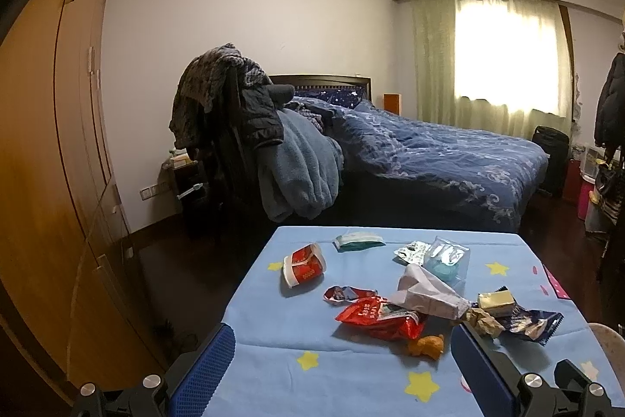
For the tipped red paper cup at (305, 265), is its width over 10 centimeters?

no

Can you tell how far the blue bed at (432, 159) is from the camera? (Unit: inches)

I'd say 33.6 inches.

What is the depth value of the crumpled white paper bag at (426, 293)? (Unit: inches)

12.8 inches from the camera.

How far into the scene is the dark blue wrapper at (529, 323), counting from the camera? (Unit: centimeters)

Somewhere near 26.8 centimeters.

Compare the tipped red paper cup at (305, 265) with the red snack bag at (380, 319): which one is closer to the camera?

The red snack bag is closer to the camera.

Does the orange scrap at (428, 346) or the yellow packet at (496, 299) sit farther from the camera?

My answer is the yellow packet.

